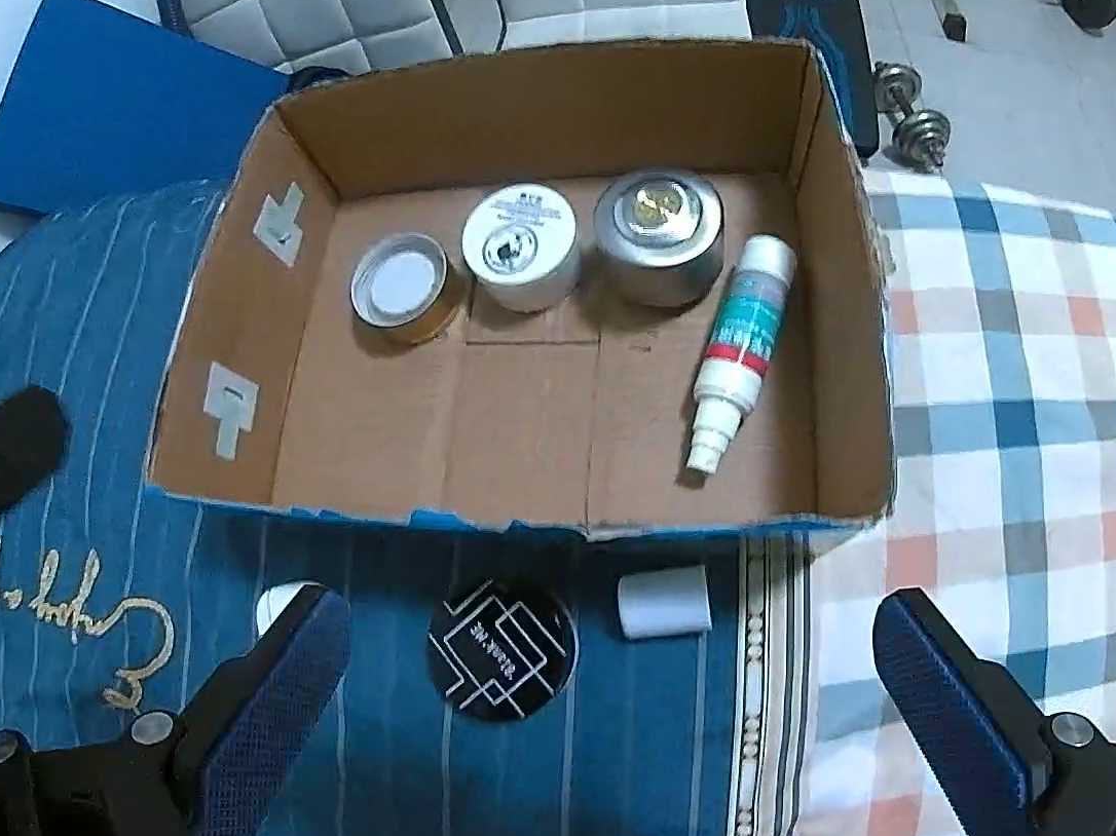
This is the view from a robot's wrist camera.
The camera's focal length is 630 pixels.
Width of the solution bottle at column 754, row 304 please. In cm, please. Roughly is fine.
I'd estimate 3 centimeters.
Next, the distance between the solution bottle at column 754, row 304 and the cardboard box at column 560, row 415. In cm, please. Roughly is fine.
Straight line: 11 centimeters.
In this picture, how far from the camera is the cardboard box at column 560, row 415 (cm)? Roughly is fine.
That's 32 centimeters.
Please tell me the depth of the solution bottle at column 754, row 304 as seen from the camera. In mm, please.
The depth is 300 millimeters.
